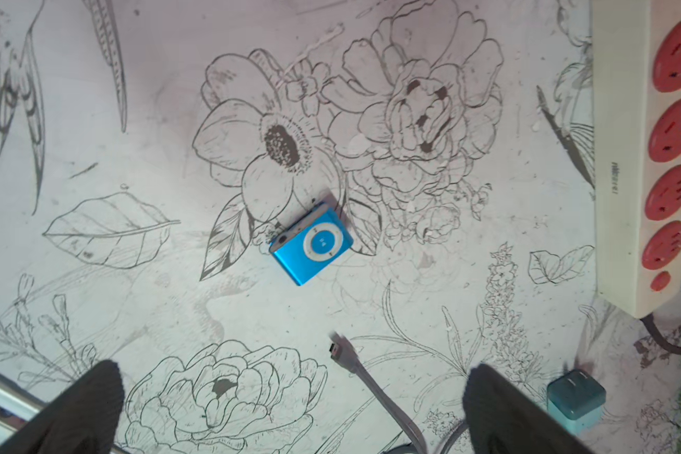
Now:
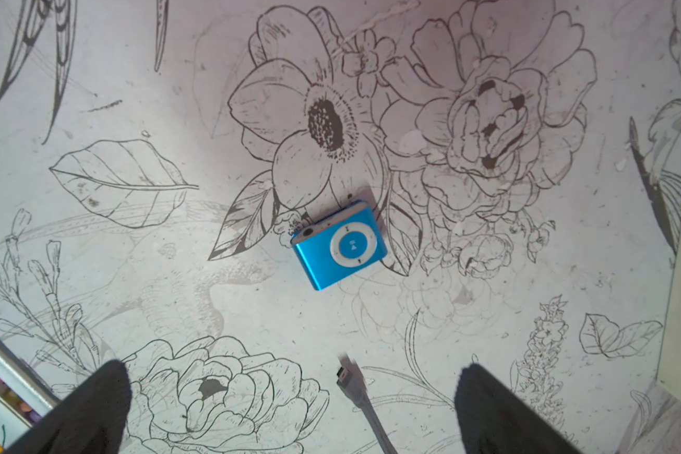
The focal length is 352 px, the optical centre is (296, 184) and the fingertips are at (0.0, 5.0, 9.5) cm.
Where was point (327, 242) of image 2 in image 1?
[300, 245]
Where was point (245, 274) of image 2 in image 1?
[235, 285]
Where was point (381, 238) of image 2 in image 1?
[346, 231]
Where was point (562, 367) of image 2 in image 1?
[519, 299]
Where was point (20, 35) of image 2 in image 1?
out of view
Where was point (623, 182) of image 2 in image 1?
[541, 139]
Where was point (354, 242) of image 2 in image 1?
[323, 239]
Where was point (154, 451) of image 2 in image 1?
[182, 451]
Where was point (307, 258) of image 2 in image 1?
[286, 261]
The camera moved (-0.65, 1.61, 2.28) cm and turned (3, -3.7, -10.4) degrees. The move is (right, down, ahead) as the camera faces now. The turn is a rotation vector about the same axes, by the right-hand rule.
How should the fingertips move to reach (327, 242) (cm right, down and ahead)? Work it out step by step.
Match in image 1: (300, 245)
Lens distortion: small
With the camera's turn undone = (300, 245) rotated by (-3, 3.7, 10.4) degrees = (310, 266)
Parallax in y = 266 - 242 = 24 px
Pixels from centre = 266 - 184 = 82 px
Depth = (focal length × move down - pixels from centre × move ahead) / parallax = (352 × 1.61 - 82 × 2.28) / 24 = (566.72 - 186.96) / 24 = 379.76 / 24 = 15.8 cm
Right of the camera = (x - centre x) × depth / focal length = (327 - 296) × 15.8 / 352 = 1.4 cm
Down from the camera = (y - centre y) × depth / focal length = (242 - 184) × 15.8 / 352 = 2.6 cm
Offset = (right, down, depth) - fingertips = (1.4, 2.6, 15.8) - (0.0, 5.0, 9.5) = (1.4, -2.4, 6.3) cm
Between the fingers? no
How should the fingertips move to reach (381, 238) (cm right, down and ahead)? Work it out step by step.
Match in image 1: (346, 231)
Lens distortion: small
With the camera's turn undone = (346, 231) rotated by (-3, 3.7, 10.4) degrees = (359, 261)
Parallax in y = 261 - 238 = 23 px
Pixels from centre = 261 - 184 = 77 px
Depth = (focal length × move down - pixels from centre × move ahead) / parallax = (352 × 1.61 - 77 × 2.28) / 23 = (566.72 - 175.56) / 23 = 391.16 / 23 = 17.0 cm
Right of the camera = (x - centre x) × depth / focal length = (381 - 296) × 17.0 / 352 = 4.1 cm
Down from the camera = (y - centre y) × depth / focal length = (238 - 184) × 17.0 / 352 = 2.6 cm
Offset = (right, down, depth) - fingertips = (4.1, 2.6, 17.0) - (0.0, 5.0, 9.5) = (4.1, -2.4, 7.5) cm
Between the fingers? no
